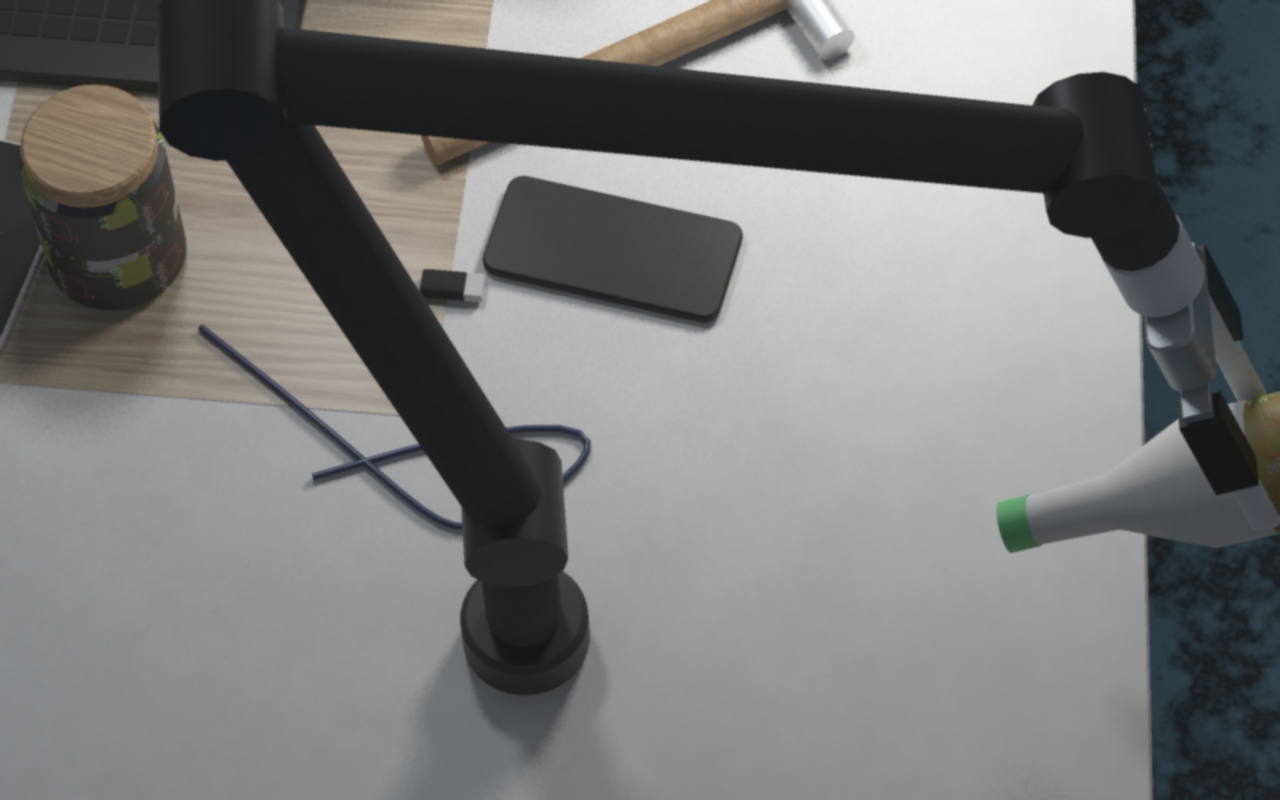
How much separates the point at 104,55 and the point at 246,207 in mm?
145

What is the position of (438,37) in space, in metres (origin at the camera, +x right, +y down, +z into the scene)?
(-0.129, -0.233, 2.422)

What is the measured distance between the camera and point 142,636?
221.0 centimetres

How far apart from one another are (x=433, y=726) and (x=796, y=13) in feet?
1.759

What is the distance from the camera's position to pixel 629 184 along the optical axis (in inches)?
93.02

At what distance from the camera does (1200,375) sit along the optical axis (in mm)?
1949

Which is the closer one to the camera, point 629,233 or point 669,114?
point 669,114

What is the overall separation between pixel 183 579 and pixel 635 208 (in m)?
0.367

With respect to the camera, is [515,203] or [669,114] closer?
[669,114]

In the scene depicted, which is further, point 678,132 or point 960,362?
point 960,362

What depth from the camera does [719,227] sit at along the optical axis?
7.662ft

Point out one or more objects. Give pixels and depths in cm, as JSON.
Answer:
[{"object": "jar", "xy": [102, 197], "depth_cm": 221.6}, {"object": "plug", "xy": [452, 285], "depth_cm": 231.5}]

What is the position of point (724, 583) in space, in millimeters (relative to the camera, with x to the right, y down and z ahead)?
(50, 108, 2220)

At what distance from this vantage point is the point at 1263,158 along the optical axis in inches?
133.74

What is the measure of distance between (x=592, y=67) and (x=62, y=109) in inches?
23.26

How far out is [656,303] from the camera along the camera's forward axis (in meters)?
2.309

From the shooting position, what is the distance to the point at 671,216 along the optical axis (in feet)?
7.678

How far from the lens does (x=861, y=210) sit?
234.9 centimetres
